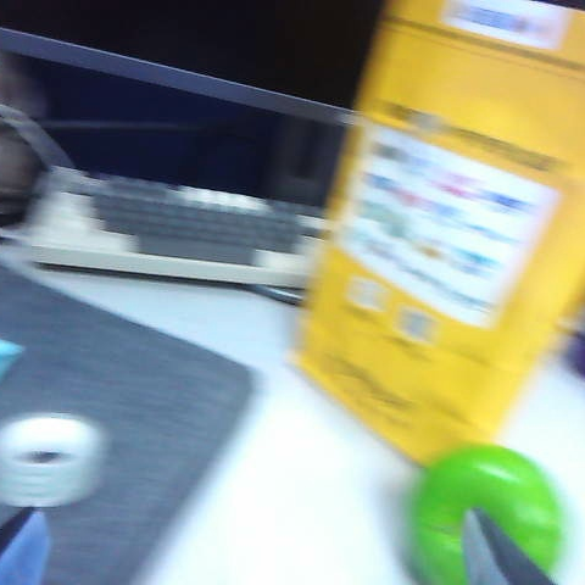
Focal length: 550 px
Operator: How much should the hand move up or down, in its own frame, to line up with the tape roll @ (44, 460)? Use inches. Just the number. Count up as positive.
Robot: -5
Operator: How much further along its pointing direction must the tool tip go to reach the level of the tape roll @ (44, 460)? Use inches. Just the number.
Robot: 5
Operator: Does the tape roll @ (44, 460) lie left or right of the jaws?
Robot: left
